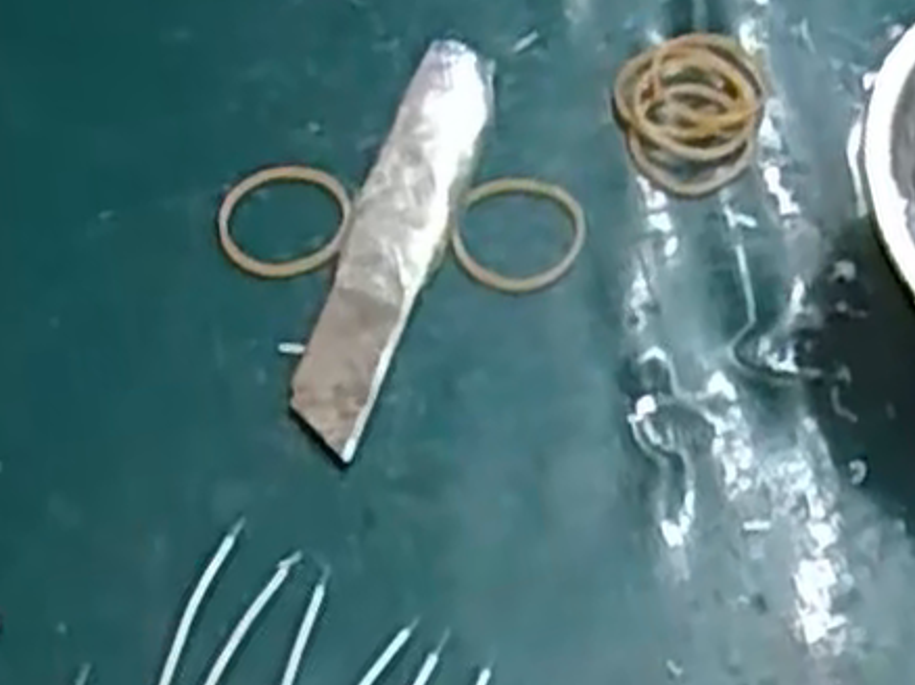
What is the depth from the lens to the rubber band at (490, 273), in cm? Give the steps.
Edge pixels: (448, 234), (587, 233)
True size across the line of sight ~ 3.1 cm
Size in the image = sqrt((587 - 448)**2 + (234 - 233)**2) = 139 px
Focal length ~ 1610 px
Depth = focal length * true size / size in the image = 1610 * 3.1 / 139 = 35.9 cm
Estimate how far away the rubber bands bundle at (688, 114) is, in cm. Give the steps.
Edge pixels: (688, 33), (688, 197)
True size across the line of sight ~ 3.9 cm
Size in the image = 197 - 33 = 164 px
Depth = focal length * true size / size in the image = 1610 * 3.9 / 164 = 38.3 cm
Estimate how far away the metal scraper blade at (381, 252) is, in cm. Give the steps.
Edge pixels: (466, 43), (321, 443)
True size across the line of sight ~ 9.4 cm
Size in the image = sqrt((466 - 321)**2 + (443 - 43)**2) = 425 px
Depth = focal length * true size / size in the image = 1610 * 9.4 / 425 = 35.6 cm
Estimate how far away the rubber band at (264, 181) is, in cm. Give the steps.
Edge pixels: (215, 218), (350, 218)
True size across the line of sight ~ 3.0 cm
Size in the image = 350 - 215 = 135 px
Depth = focal length * true size / size in the image = 1610 * 3.0 / 135 = 35.8 cm
